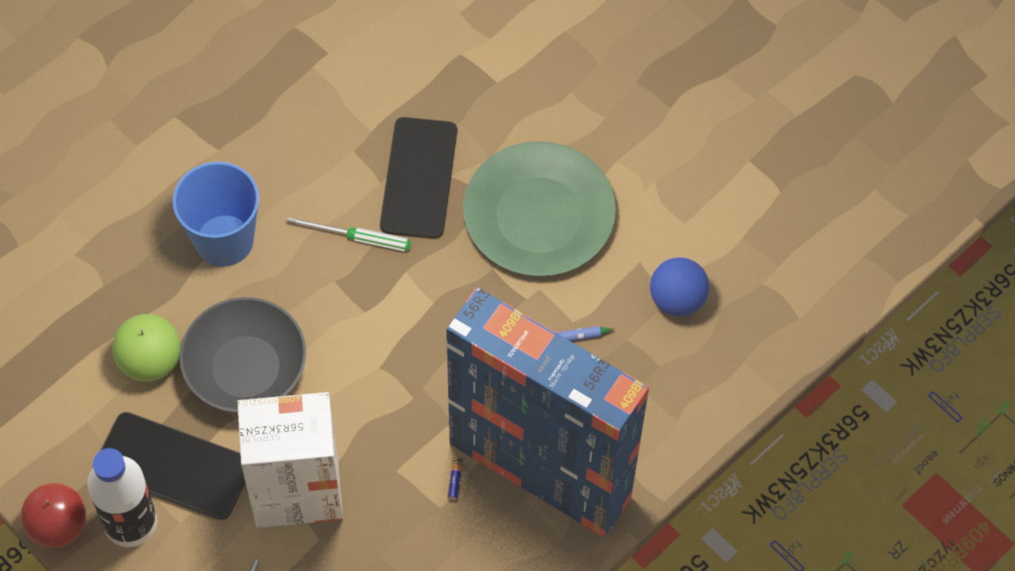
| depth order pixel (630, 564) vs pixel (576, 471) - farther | pixel (630, 564) |
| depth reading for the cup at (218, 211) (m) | 2.55 |
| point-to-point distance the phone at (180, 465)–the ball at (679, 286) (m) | 0.55 |
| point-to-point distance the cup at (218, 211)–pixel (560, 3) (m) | 0.47 |
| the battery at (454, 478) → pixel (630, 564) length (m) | 0.84 |
